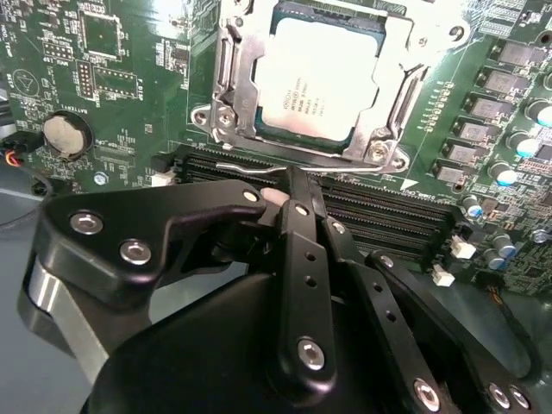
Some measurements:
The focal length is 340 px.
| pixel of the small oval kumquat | not in this picture |
| the round coin battery depth value | 16.6 centimeters |
| pixel (119, 172) depth value | 18.2 centimeters |
| cpu pixel | (323, 82) |
| camera range to the socket at (226, 70) | 14.0 centimeters |
| green motherboard in view | yes |
